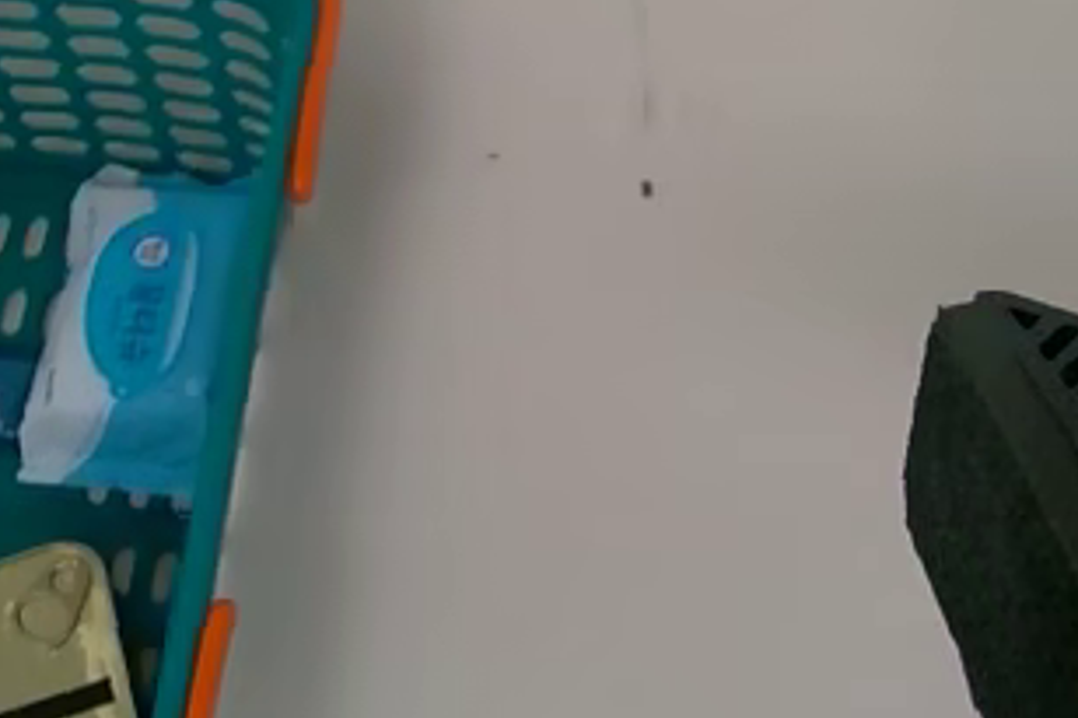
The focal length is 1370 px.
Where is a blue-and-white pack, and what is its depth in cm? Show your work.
Pixel: (113, 411)
Edges: (103, 483), (155, 187)
Apparent size = √((155 − 103)² + (483 − 187)²) = 301 px
Physical size ≈ 12.6 cm
Depth = focal length × physical size ÷ apparent size = 1370 × 12.6 ÷ 301 = 57.3 cm
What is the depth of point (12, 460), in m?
0.580
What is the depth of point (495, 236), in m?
0.488
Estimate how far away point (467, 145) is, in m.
0.504
